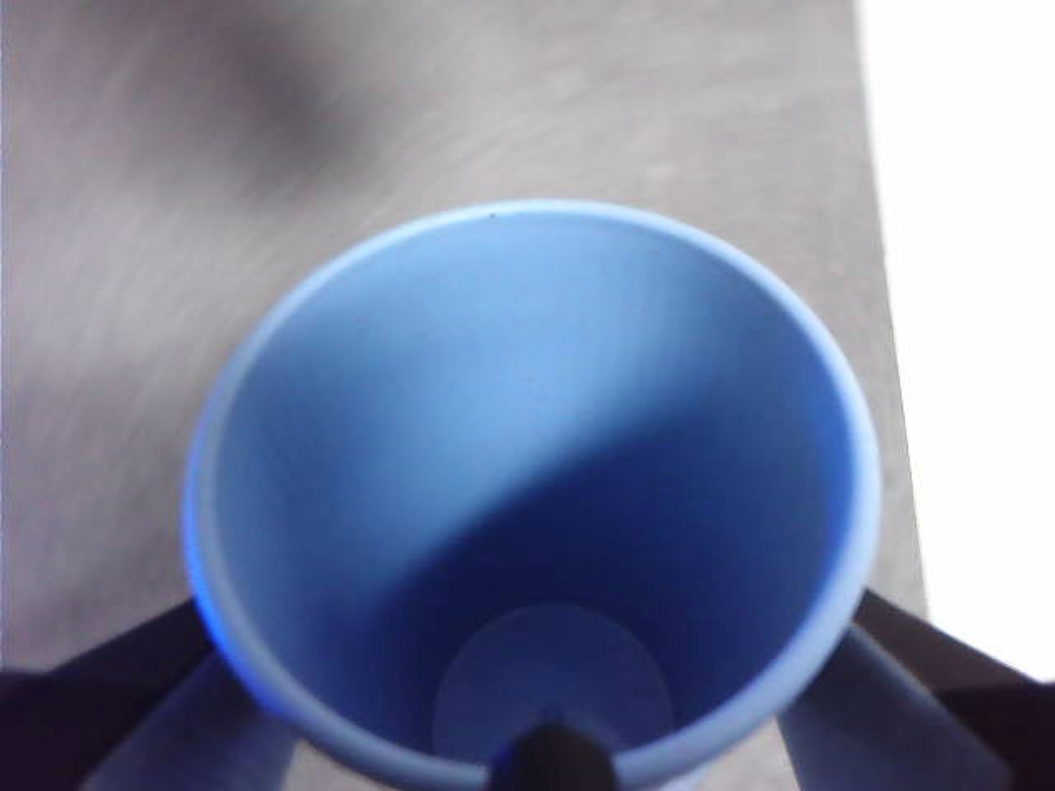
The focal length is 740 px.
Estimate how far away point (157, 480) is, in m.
0.199
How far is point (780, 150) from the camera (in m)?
0.507
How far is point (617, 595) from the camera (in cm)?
15.3
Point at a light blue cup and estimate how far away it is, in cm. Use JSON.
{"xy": [536, 468], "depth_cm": 13.5}
